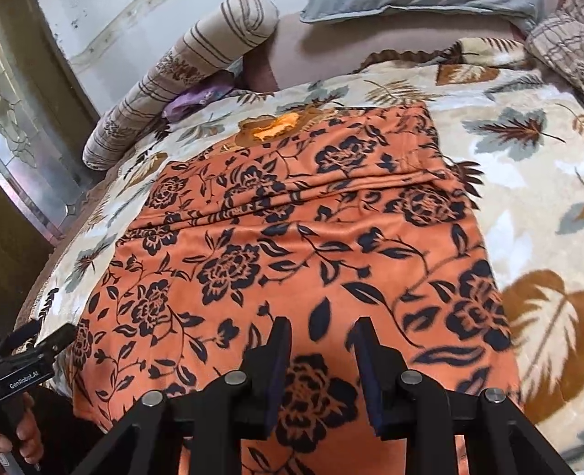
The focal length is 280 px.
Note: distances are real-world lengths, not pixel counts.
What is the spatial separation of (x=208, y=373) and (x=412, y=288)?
0.171 metres

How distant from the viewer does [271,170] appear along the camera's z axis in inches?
13.82

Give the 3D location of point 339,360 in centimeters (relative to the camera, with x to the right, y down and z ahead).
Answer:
(3.0, 8.2, 17.2)

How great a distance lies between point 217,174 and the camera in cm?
40.8

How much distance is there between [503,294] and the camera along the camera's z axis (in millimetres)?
159

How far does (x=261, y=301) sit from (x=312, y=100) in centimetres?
46.3

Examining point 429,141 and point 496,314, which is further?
point 429,141

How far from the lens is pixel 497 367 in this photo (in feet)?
0.406

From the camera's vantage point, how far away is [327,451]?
0.455 ft

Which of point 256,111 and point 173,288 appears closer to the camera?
point 173,288

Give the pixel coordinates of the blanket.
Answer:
[579, 220]

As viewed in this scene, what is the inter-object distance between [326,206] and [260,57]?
0.565m

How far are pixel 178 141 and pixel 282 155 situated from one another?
16.89 inches

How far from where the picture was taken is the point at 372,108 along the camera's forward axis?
1.311 feet

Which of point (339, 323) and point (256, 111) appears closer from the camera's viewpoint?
point (339, 323)

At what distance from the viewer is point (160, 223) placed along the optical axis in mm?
371

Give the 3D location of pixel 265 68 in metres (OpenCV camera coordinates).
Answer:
(-0.078, -0.438, 0.635)

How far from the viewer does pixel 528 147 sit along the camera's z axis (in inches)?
9.66
